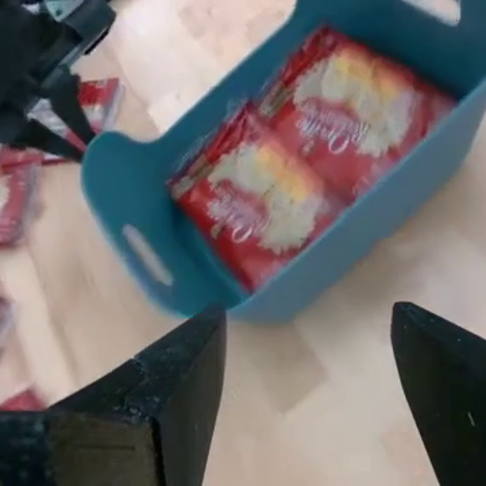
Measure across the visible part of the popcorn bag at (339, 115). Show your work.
Real span ~ 10.2 cm
Edges: (302, 157), (390, 61)
Span in the image = sqrt((390 - 302)**2 + (157 - 61)**2) = 130 px
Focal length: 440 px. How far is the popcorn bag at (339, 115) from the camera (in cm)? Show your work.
Depth = focal length * real span / span in the image = 440 * 10.2 / 130 = 34.5 cm
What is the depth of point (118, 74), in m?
0.518
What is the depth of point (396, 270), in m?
0.329
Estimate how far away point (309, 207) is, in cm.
31.8
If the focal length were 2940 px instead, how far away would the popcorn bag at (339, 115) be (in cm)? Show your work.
Depth = focal length * real span / span in the image = 2940 * 10.2 / 130 = 230.7 cm
